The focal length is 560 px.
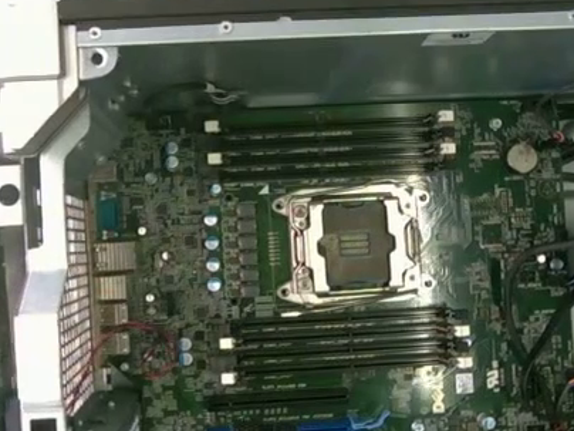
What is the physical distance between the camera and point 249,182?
1.187 feet

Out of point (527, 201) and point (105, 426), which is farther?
point (527, 201)

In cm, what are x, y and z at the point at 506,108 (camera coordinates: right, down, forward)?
(14.4, -7.0, 38.5)

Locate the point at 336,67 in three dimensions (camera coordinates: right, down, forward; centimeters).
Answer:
(2.4, -7.3, 28.2)

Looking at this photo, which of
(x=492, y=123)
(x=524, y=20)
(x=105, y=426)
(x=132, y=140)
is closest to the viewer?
(x=524, y=20)

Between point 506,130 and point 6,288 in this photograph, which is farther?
point 506,130

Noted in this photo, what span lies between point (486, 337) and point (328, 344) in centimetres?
10.4

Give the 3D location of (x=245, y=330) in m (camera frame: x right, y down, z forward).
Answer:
(-0.027, 0.074, 0.354)

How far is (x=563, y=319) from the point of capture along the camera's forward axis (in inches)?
14.97

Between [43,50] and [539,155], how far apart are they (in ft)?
1.03

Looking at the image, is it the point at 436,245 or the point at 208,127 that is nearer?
the point at 208,127

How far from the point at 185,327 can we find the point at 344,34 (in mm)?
212

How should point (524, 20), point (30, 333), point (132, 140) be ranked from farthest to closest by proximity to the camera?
point (132, 140), point (524, 20), point (30, 333)

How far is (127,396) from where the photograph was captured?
0.34 m

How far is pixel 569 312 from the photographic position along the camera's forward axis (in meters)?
0.38

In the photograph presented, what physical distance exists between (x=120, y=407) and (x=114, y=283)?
0.07m

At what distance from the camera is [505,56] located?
11.23 inches

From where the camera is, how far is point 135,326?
343 mm

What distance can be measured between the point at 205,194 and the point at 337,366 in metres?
0.14

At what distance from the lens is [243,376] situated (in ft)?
1.15

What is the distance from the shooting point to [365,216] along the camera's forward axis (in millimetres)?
367

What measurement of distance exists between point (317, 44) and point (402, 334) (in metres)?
0.21

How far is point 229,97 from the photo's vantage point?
336 millimetres
